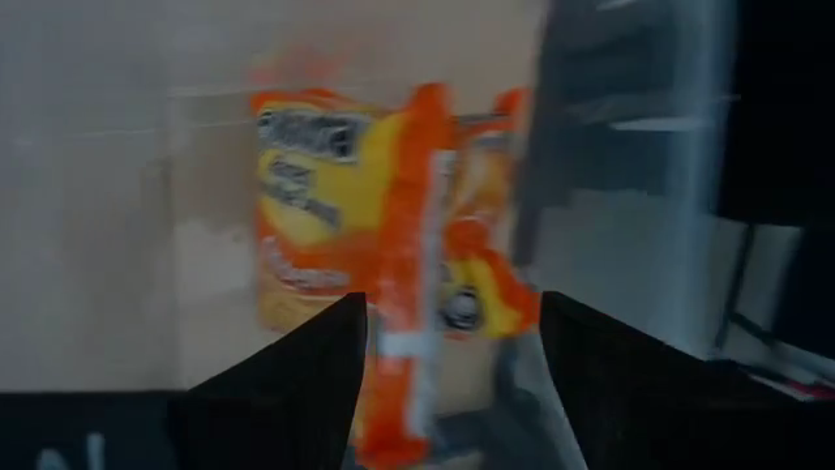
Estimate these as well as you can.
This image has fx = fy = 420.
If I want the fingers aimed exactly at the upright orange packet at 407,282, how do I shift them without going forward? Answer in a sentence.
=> It needs 1.4 centimeters to the left and 0.0 centimeters up.
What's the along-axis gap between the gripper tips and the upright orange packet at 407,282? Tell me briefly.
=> Approximately 1.8 centimeters.
